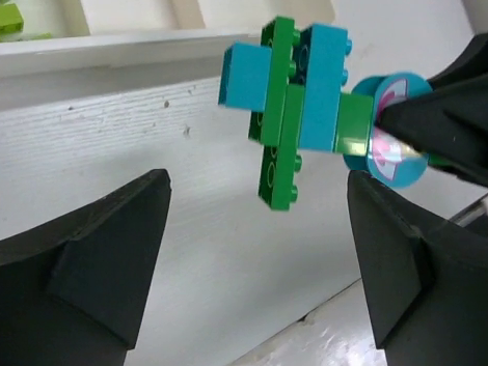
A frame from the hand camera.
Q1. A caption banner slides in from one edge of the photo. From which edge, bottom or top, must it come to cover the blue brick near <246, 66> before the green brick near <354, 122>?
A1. Top.

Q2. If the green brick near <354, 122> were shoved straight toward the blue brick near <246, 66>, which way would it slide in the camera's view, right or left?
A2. Left.

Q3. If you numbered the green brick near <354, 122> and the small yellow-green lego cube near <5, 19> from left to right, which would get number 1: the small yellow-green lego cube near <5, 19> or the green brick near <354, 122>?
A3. The small yellow-green lego cube.

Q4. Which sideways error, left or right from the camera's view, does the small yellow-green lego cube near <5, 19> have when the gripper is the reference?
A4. Left.

